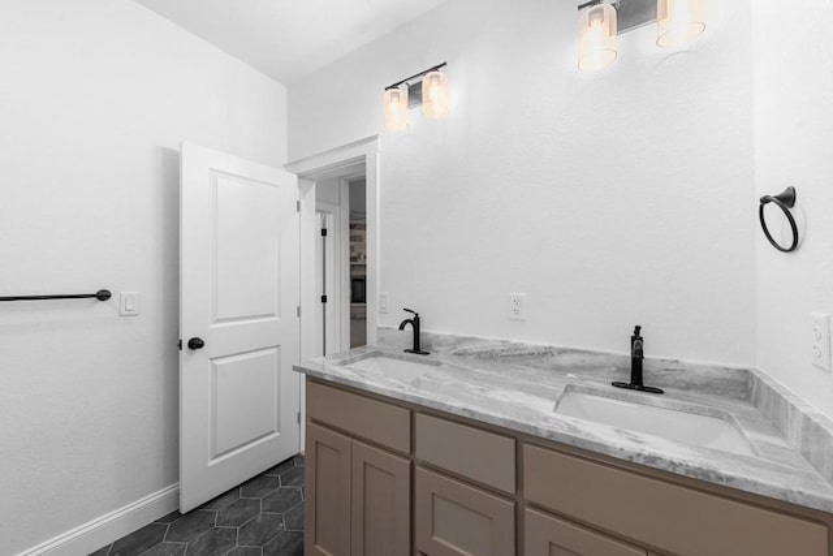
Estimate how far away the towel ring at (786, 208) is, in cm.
86.6
